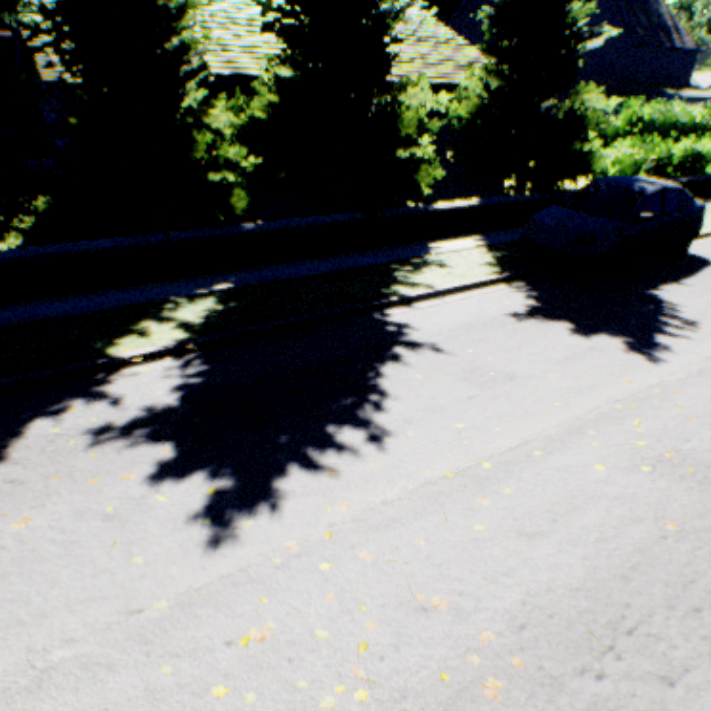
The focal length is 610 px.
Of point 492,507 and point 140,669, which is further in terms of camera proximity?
point 492,507

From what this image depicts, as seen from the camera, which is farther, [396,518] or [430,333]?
[430,333]

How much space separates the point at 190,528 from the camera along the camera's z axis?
16.2ft

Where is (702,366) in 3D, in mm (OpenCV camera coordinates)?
(4734, 178, 8158)

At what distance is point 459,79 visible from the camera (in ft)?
63.7

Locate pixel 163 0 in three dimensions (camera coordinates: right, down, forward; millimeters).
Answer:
(-3351, -6144, 11763)

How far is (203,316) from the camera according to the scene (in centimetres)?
961

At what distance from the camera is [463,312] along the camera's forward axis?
10264 mm

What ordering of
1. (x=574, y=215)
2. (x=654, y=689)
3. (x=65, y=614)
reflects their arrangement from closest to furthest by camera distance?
(x=654, y=689) < (x=65, y=614) < (x=574, y=215)

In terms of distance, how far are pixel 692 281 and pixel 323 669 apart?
11.5 metres

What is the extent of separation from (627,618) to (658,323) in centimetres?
691

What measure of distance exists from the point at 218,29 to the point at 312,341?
1061cm

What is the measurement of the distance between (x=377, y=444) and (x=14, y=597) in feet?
11.0

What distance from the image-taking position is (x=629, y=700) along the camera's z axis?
3.38m

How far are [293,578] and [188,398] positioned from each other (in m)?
3.38

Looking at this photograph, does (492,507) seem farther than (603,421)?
No

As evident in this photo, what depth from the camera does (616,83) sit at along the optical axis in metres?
49.1

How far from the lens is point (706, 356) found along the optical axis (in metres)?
8.48

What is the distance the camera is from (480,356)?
8.43m

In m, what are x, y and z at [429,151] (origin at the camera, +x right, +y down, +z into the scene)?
(1.76, -4.66, 14.91)

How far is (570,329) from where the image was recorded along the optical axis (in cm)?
948

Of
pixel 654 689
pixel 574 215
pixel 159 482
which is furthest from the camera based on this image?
pixel 574 215

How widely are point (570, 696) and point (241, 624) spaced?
7.03 ft
